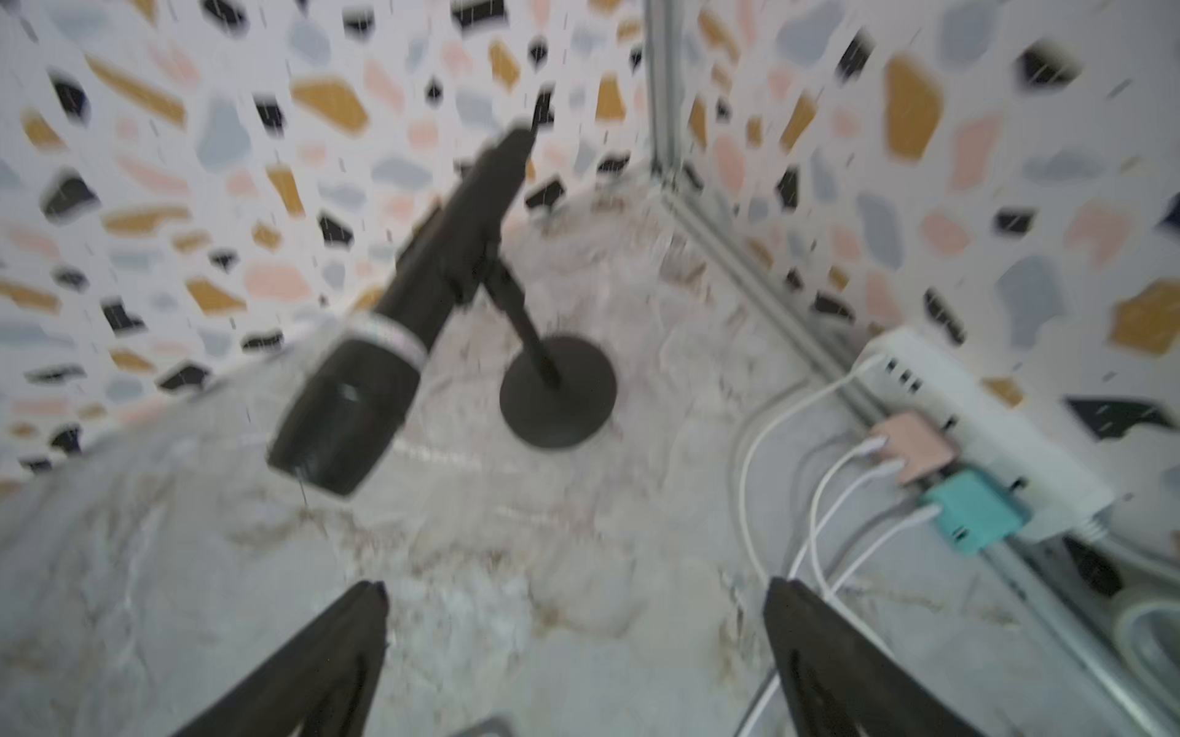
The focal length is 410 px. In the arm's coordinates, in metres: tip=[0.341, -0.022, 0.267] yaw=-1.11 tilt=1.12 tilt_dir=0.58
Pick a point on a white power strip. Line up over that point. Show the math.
White power strip: pixel (976, 421)
Where the gripper would land: (669, 664)
Error right in the picture ≈ 0.229 m
Error up in the picture ≈ 0.129 m
Picture right, in the arm's axes = (cos(yaw), sin(yaw)) = (cos(-1.11), sin(-1.11)) = (0.445, -0.896)
Picture up, in the arm's axes = (-sin(yaw), cos(yaw)) = (0.896, 0.445)
Move = error right × picture right + error up × picture up = 0.229 × (0.445, -0.896) + 0.129 × (0.896, 0.445) = (0.217, -0.148) m
New position = tip + move = (0.341, -0.022) + (0.217, -0.148) = (0.558, -0.170) m
Distance to move = √(0.217² + (-0.148)²) = 0.263 m
Lined up before moving (within 0.02 m)? 0.263 ≥ 0.02, so no
